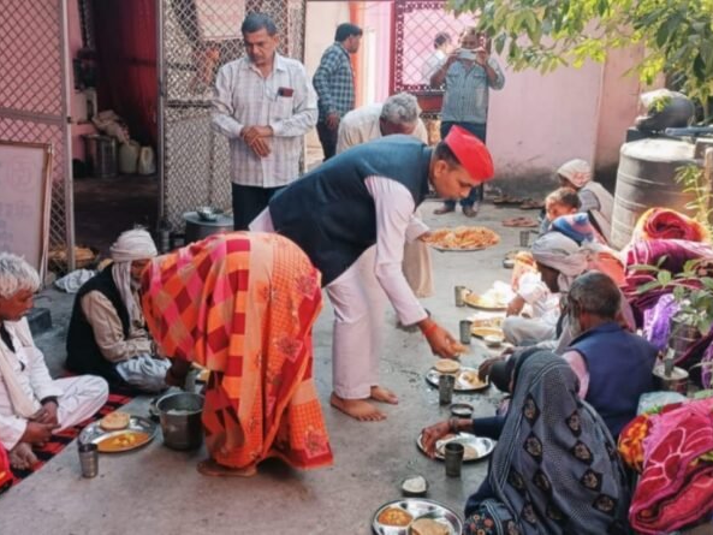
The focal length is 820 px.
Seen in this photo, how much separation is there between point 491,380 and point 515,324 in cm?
176

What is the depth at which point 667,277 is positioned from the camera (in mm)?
2779

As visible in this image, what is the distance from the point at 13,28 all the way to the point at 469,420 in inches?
218

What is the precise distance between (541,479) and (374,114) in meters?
3.78

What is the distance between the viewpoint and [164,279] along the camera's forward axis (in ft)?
12.1

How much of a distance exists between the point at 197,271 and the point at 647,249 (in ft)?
9.24

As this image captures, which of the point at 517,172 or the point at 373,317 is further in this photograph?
the point at 517,172

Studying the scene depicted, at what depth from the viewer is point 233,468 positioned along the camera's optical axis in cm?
385

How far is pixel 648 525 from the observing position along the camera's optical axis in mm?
3030

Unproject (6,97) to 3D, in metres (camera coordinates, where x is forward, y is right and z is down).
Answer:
(7.57, -3.30, -1.60)

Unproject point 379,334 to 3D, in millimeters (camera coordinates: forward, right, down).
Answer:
(4678, 130, 385)

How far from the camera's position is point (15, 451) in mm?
3839

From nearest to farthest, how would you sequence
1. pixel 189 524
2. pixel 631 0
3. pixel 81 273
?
1. pixel 631 0
2. pixel 189 524
3. pixel 81 273

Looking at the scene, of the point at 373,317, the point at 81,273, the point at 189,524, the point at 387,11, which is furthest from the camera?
the point at 387,11

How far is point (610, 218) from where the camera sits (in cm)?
685

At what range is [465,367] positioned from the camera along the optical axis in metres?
5.25

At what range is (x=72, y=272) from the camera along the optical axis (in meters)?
6.68

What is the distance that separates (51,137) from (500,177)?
19.7ft

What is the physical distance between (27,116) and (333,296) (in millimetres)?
3293

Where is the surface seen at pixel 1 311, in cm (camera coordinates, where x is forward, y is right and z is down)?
(371, -164, 21)

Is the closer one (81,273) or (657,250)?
(657,250)

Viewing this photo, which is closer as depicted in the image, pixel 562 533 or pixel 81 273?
pixel 562 533

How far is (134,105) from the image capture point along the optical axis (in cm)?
1200
